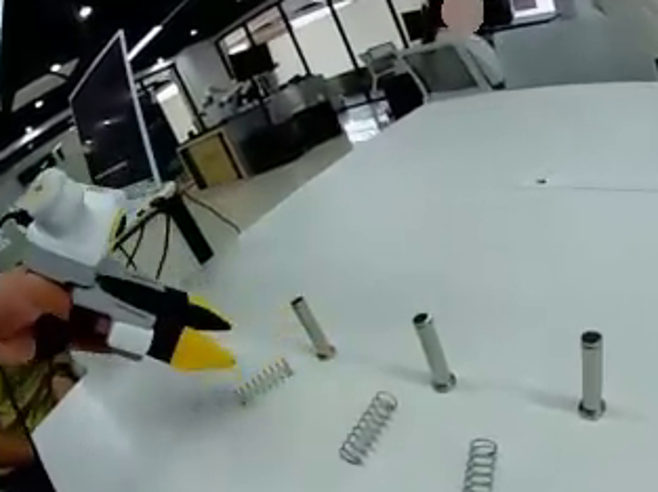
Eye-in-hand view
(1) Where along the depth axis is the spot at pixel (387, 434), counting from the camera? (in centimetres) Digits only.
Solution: 26.5
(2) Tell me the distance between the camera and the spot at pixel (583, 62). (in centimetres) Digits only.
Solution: 98.2
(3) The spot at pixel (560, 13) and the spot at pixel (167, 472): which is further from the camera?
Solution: spot at pixel (560, 13)
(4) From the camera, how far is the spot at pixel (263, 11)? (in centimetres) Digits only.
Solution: 563.2
